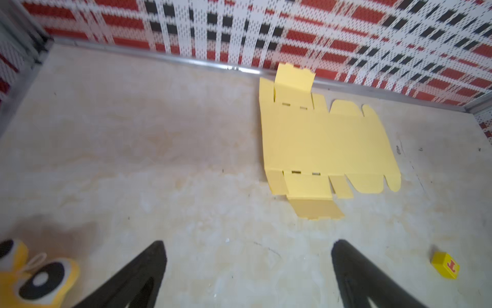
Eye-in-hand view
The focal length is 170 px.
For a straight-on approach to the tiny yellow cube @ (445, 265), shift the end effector 35.3cm to the right and 22.0cm down.
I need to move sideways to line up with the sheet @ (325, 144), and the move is 16.7cm to the right.
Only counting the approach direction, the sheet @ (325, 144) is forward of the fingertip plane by 27.9cm.
